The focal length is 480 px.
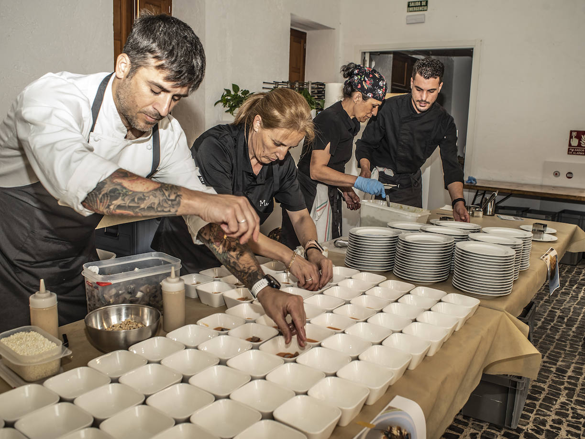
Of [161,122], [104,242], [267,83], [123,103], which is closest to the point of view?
[123,103]

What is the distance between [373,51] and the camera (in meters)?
6.86

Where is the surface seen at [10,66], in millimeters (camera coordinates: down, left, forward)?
(-1003, 1851, 3234)

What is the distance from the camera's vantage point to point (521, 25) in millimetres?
5758

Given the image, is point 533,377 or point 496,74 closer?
point 533,377

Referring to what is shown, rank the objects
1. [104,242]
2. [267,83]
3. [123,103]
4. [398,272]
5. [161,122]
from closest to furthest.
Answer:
[123,103], [161,122], [398,272], [104,242], [267,83]

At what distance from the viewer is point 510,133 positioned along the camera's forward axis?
6021 millimetres

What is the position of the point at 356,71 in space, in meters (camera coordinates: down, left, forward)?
(-0.90, -0.39, 2.92)

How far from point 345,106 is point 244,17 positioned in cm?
269

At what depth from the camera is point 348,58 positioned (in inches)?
275

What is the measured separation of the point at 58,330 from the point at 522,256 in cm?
197

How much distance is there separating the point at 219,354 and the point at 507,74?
5.88 m

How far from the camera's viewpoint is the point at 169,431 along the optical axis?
0.90 m

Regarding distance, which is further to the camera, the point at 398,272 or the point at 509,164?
the point at 509,164

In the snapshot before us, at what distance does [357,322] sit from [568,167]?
17.5ft

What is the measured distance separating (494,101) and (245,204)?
5735mm

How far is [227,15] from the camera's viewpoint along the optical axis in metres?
4.92

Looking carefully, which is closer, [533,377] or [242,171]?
[533,377]

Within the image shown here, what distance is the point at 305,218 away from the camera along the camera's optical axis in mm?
2275

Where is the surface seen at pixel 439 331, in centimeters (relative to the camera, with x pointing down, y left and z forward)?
(32, -42, 139)

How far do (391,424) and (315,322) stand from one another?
1.57ft

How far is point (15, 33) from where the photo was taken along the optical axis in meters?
3.22

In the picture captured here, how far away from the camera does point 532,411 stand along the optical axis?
2.46 m
